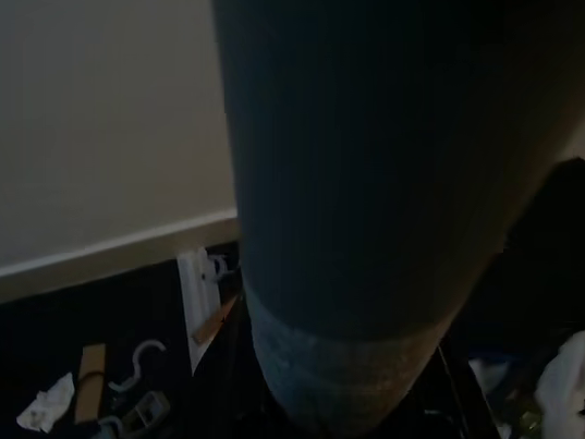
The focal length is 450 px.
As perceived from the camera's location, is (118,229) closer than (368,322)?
No

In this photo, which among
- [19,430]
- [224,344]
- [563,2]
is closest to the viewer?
[563,2]

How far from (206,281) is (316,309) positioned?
887 millimetres

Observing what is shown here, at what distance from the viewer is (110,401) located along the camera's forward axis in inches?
31.00

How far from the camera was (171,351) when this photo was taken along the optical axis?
838 mm

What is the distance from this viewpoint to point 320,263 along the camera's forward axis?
48 mm

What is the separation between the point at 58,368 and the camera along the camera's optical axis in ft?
2.739

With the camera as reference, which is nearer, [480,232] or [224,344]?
[480,232]

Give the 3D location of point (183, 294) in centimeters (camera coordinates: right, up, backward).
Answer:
(-22.6, -15.7, -90.2)

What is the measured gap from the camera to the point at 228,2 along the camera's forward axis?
40 millimetres

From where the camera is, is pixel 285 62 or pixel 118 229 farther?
pixel 118 229

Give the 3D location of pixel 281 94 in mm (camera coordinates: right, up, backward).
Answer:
(-1, 12, -41)

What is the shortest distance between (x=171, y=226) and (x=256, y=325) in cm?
86.9

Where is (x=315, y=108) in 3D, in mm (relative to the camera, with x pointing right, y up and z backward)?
(2, 10, -41)

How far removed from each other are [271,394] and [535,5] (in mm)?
58

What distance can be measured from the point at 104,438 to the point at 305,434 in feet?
2.728

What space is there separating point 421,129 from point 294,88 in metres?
0.012

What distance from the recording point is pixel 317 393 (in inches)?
2.33

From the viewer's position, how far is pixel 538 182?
48 mm

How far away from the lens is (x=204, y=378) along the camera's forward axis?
2.71 inches

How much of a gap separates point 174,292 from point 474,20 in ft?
3.050

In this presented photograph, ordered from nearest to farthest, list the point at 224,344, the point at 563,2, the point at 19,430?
the point at 563,2
the point at 224,344
the point at 19,430

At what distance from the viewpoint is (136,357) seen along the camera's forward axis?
0.833 m
